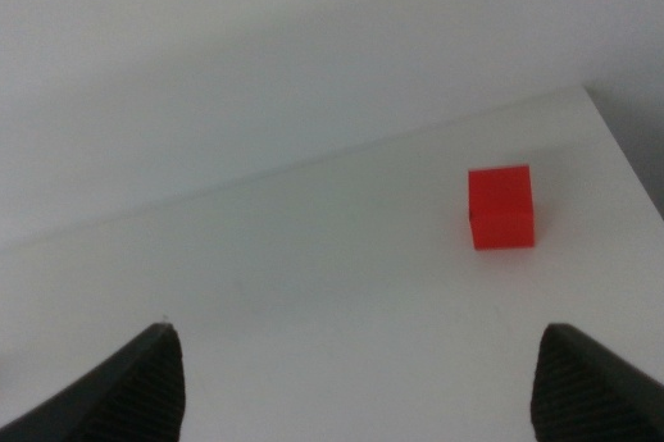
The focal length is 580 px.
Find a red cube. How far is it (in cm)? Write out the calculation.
Location: (501, 215)
Endpoints: (498, 168), (503, 247)
Apparent size = sqrt((503 - 498)^2 + (247 - 168)^2) = 79 px
True size: about 6.9 cm
Distance = focal length * true size / apparent size = 580 * 6.9 / 79 = 50.7 cm
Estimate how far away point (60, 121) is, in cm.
56.2
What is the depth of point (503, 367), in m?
0.450
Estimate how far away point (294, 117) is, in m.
0.594
